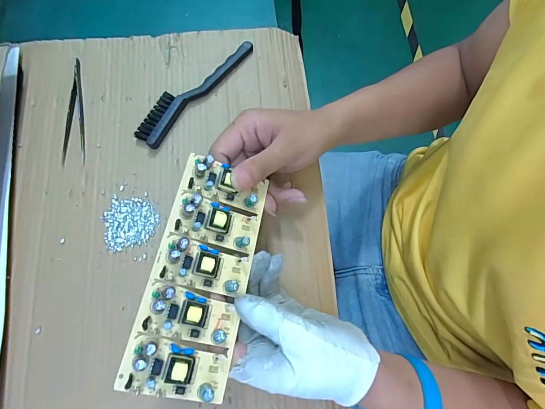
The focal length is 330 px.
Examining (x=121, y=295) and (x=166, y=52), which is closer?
(x=121, y=295)

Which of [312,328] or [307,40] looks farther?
[307,40]

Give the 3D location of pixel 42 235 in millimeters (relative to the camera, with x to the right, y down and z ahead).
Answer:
(-228, 31, 331)

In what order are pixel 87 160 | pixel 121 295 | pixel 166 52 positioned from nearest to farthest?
pixel 121 295 < pixel 87 160 < pixel 166 52

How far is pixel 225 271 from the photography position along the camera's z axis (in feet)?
0.87

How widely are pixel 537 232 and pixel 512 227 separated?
0.02 m

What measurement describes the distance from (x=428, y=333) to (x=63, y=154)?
1.598 ft

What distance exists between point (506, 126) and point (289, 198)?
0.18 metres

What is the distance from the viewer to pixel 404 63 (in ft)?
4.51

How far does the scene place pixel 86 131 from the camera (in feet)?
1.19

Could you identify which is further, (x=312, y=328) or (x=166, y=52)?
(x=166, y=52)

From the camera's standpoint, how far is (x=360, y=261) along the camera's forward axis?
501 mm

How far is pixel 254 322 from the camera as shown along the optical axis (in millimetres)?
253

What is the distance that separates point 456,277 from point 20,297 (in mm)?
427

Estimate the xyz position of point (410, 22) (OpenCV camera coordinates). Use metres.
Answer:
(0.564, -0.740, 1.336)

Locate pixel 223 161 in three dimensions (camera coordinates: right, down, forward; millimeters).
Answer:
(-43, -38, 292)

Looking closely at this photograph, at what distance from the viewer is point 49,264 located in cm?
32.4

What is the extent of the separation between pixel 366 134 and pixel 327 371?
245mm

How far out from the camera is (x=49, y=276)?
321mm

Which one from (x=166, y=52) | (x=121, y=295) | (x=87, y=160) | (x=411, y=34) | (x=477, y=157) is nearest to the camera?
(x=477, y=157)

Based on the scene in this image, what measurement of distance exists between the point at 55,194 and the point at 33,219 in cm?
3.1

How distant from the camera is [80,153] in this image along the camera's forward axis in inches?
14.03

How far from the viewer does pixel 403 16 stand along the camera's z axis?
1.33m
